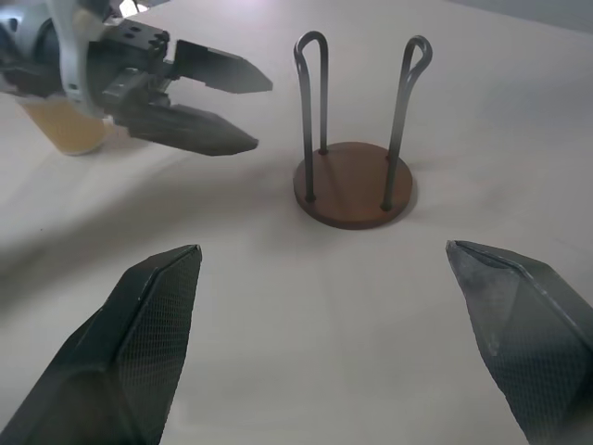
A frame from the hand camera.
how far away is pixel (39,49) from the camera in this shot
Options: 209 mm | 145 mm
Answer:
209 mm
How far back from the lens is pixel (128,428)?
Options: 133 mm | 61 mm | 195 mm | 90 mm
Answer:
61 mm
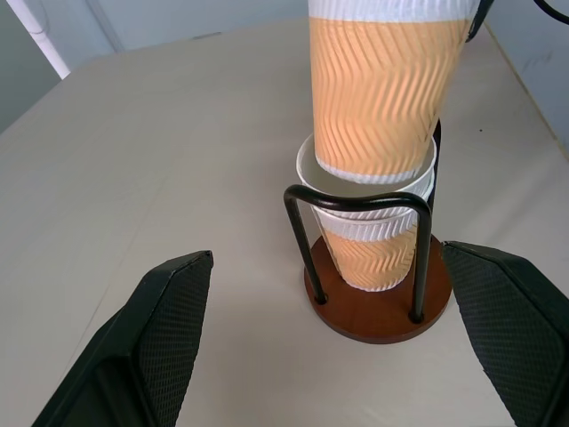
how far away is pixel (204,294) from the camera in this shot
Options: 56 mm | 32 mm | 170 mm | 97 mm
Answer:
97 mm
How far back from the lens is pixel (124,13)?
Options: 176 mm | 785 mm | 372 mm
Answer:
785 mm
